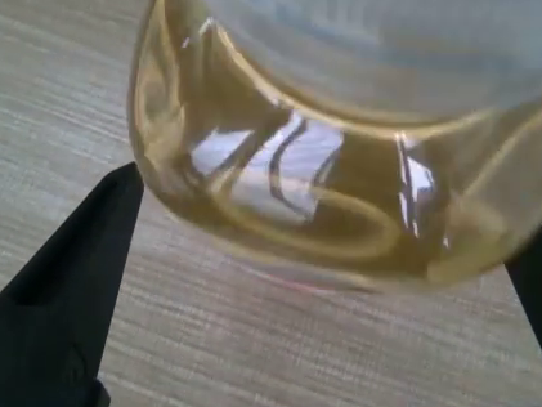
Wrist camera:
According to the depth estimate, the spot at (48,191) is 199 mm from the camera.
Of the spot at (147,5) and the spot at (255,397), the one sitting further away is the spot at (147,5).
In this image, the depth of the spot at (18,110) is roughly 208 mm.
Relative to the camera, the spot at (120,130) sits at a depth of 207 mm.
